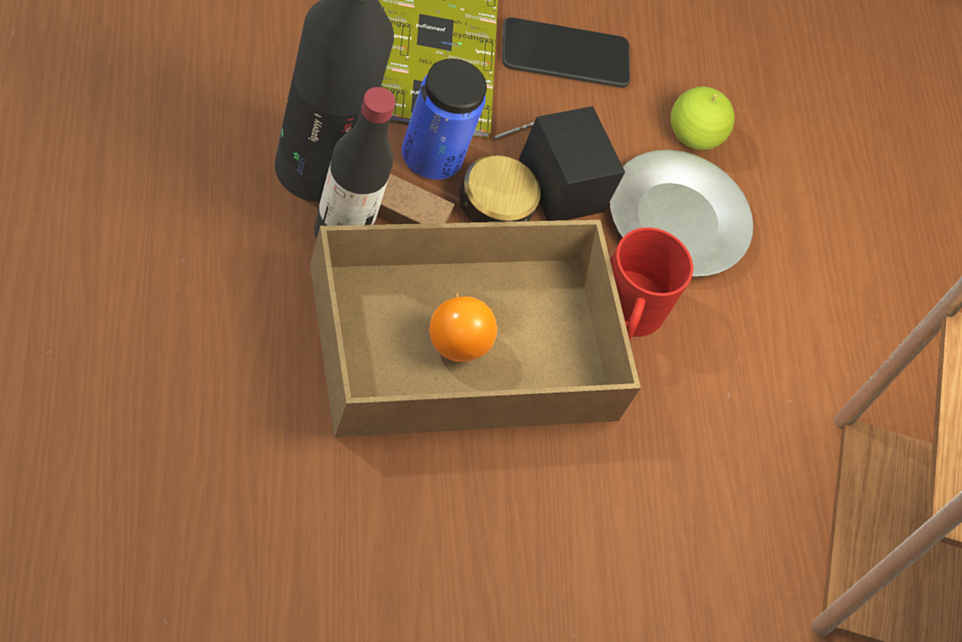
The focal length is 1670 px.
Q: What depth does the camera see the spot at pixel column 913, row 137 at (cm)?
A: Looks like 203 cm.
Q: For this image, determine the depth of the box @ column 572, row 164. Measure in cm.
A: It's about 178 cm away.
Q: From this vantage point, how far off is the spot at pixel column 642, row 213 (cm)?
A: I'd estimate 187 cm.
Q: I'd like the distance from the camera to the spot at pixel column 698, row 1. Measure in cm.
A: The spot at pixel column 698, row 1 sits about 206 cm away.
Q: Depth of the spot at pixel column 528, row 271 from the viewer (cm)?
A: 180 cm from the camera.
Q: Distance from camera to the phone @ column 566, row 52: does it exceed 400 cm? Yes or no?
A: no
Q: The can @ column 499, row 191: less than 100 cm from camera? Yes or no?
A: no
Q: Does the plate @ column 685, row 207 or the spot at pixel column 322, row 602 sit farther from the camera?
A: the plate @ column 685, row 207
